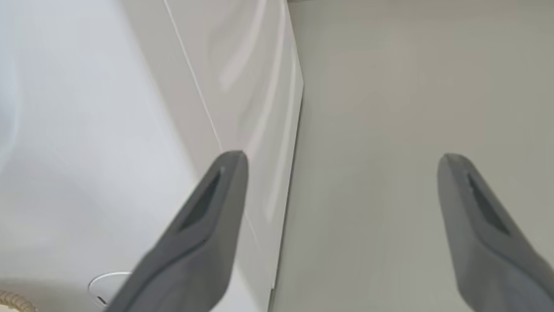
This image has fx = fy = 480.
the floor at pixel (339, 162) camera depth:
64 cm
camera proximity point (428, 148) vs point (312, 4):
point (428, 148)
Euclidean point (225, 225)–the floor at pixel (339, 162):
56 cm
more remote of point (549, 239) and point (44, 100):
point (549, 239)
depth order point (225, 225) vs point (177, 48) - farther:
point (177, 48)
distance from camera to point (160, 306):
7 cm
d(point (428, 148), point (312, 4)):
46 cm
